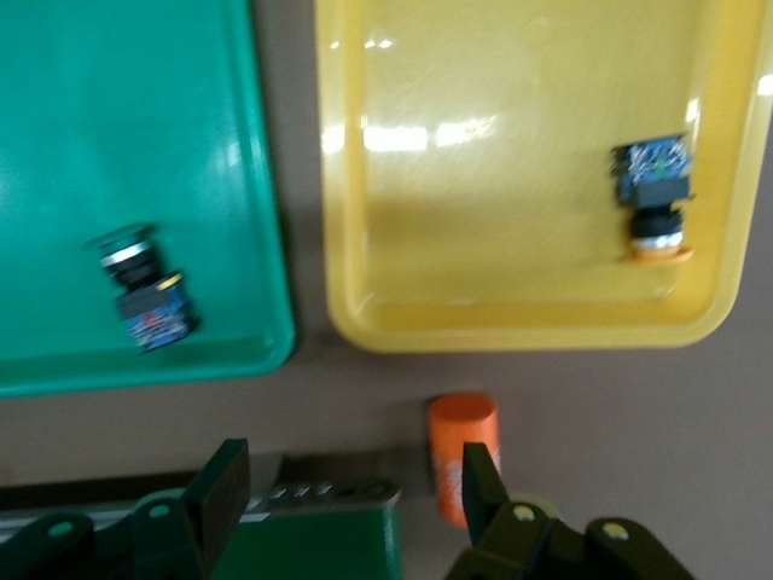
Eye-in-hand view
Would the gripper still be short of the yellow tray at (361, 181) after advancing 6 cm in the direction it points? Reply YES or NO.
YES

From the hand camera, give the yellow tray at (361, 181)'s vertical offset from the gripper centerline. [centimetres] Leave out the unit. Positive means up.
11.4

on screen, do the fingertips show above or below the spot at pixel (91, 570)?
above

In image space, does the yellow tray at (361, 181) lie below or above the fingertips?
above

